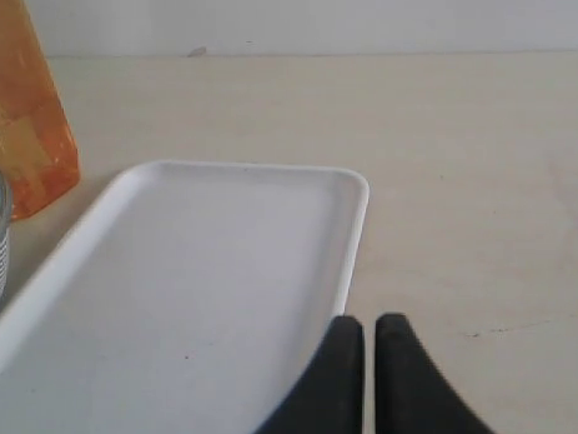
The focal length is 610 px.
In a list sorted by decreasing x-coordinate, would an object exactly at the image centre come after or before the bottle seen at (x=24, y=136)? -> Before
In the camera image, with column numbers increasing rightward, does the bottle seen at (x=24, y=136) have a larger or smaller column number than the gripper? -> Smaller
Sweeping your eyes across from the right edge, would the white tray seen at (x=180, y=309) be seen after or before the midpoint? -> After
